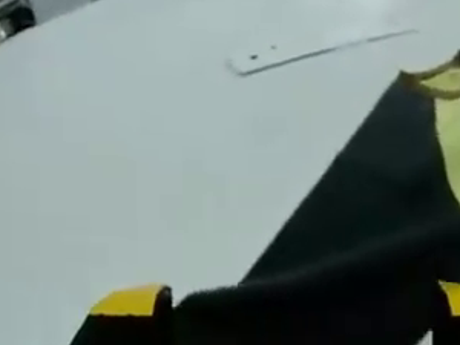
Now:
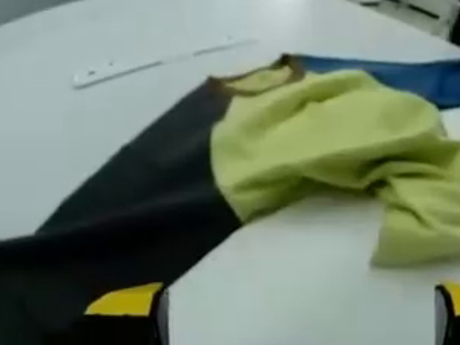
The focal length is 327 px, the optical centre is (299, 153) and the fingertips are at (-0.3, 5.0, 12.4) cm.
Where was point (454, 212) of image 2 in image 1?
out of view
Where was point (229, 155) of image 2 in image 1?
out of view
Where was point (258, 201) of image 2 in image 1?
out of view
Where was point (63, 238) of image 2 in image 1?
[307, 286]
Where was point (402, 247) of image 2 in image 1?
out of view
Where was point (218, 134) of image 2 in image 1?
[446, 146]
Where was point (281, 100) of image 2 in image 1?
out of view
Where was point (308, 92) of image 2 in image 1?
out of view
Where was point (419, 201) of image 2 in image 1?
out of view
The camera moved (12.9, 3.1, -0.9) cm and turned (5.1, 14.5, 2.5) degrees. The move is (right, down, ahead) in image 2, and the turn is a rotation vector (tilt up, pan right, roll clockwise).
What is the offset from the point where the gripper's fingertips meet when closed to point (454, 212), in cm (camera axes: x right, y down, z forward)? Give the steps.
In image 1: out of view, so can't triangulate
Estimated depth ≈ 22.3 cm
Right of the camera ≈ 11.6 cm
Down from the camera ≈ 4.4 cm
Offset = (right, down, depth) − fingertips = (11.6, 4.4, 22.3) − (-0.3, 5.0, 12.4) = (11.9, -0.6, 9.9) cm
Would closing now pinch that exact spot? no
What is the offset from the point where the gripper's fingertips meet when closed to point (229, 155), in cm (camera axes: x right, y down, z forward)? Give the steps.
In image 1: out of view, so can't triangulate
Estimated depth ≈ 27.4 cm
Right of the camera = (x − centre x) × depth / focal length = (229 − 299) × 27.4 / 327 = -5.9 cm
Down from the camera = (y − centre y) × depth / focal length = (155 − 153) × 27.4 / 327 = 0.2 cm
Offset = (right, down, depth) − fingertips = (-5.9, 0.2, 27.4) − (-0.3, 5.0, 12.4) = (-5.6, -4.8, 15.0) cm
Would closing now pinch that exact spot? no
